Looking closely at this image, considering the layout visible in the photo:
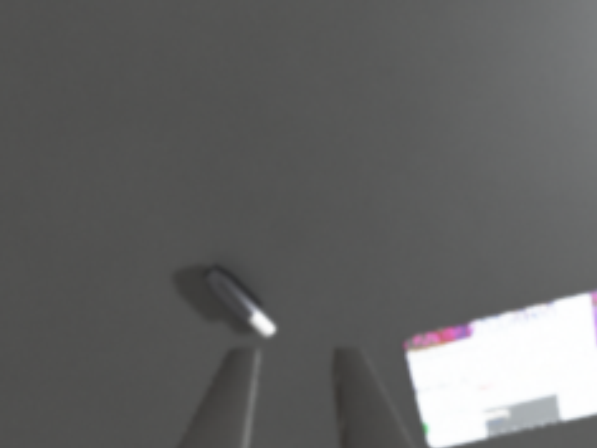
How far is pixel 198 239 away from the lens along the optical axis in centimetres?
24.2

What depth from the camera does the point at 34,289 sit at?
248 millimetres

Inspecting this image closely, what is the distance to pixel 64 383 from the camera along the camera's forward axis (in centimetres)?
25.9

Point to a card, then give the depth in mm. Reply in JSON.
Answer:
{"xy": [522, 368], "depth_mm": 253}

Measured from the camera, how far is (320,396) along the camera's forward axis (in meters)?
0.259

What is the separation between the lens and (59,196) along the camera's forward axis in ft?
0.782

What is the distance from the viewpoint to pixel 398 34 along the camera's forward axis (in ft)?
0.731

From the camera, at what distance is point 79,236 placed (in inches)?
9.54

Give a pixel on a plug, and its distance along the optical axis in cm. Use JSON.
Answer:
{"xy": [236, 299], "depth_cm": 23.6}
